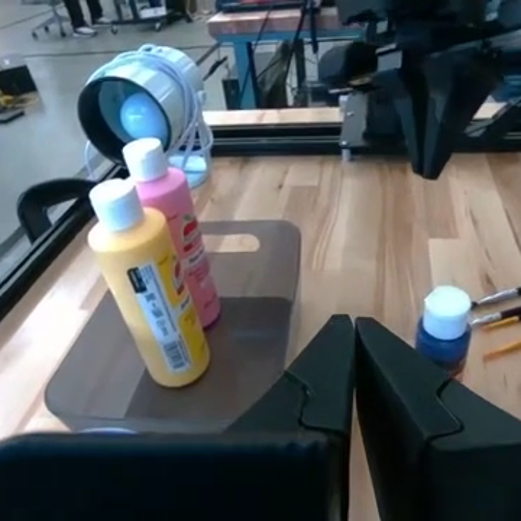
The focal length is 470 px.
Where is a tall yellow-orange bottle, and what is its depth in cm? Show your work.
Location: (130, 245)
Opposite edges: (114, 297), (180, 267)
Size in pixels = sqrt((180 - 114)^2 + (297 - 267)^2) = 72 px
Physical size ≈ 4.6 cm
Distance = focal length * physical size / size in pixels = 470 * 4.6 / 72 = 30.0 cm
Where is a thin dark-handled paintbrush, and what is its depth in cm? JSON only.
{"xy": [520, 345], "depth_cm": 37.5}
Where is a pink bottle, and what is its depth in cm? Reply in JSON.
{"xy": [159, 181], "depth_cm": 33.8}
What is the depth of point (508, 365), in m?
0.36
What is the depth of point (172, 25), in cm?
532.1
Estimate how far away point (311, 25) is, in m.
1.58
